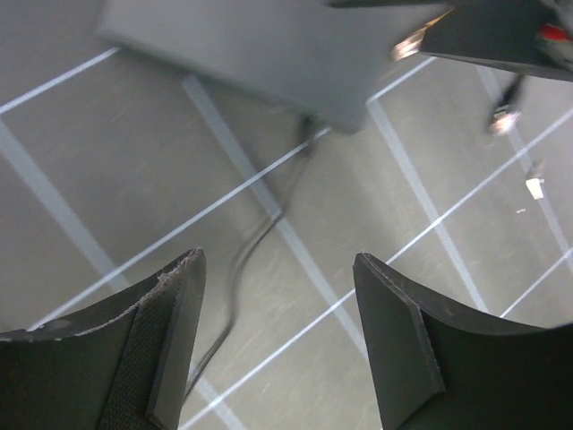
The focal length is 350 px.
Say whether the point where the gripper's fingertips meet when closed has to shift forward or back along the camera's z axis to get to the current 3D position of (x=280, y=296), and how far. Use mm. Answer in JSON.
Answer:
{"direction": "forward", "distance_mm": 92}

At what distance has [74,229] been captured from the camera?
0.20 meters

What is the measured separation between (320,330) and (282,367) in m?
0.04

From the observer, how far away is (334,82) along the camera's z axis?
217 mm

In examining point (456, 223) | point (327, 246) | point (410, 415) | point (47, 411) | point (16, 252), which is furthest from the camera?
point (456, 223)

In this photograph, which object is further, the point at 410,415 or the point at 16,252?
the point at 16,252

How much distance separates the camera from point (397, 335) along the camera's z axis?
95 millimetres

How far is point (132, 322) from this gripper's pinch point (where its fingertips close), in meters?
0.08

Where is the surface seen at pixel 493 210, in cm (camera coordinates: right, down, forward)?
(17.3, -0.5, 29.2)

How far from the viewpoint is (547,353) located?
0.05 meters

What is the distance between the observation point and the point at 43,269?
19.9 cm

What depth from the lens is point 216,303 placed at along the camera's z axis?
0.23m

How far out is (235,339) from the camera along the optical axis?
0.769 feet

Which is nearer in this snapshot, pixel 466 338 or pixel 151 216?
pixel 466 338

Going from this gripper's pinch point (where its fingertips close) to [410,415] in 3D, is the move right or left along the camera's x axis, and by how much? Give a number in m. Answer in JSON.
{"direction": "right", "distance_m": 0.034}

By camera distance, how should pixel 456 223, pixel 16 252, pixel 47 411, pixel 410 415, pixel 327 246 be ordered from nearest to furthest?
pixel 47 411 → pixel 410 415 → pixel 16 252 → pixel 327 246 → pixel 456 223

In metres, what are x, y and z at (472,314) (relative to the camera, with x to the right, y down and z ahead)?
(0.043, 0.023, 0.080)

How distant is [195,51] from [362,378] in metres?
0.25

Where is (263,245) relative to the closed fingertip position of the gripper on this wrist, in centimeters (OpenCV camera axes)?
(-1.3, 0.1, 8.7)

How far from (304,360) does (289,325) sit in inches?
1.14

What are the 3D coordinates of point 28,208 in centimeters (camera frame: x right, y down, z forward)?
(-14.6, -0.5, 19.6)

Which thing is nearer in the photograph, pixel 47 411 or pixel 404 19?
pixel 47 411

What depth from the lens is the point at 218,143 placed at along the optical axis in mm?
224

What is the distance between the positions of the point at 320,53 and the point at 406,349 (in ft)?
0.60

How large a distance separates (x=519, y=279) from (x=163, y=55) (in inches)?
12.87

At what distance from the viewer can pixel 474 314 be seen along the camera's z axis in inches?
3.17

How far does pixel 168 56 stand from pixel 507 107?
0.879 feet
